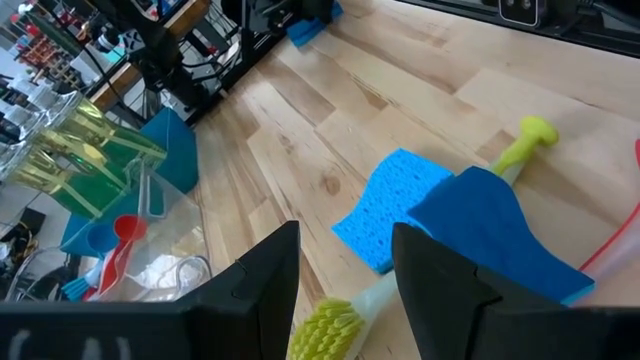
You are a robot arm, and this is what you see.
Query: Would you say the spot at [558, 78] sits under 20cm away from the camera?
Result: no
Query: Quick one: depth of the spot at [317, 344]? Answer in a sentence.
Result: That's 21.8cm.
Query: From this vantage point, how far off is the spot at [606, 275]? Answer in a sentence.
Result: The spot at [606, 275] sits about 19.4cm away.
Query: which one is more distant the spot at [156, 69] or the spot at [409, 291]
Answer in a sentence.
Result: I think the spot at [156, 69].
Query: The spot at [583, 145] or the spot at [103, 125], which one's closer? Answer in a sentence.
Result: That would be the spot at [583, 145].
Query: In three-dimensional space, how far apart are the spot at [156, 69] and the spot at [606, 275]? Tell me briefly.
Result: Around 67.0cm.
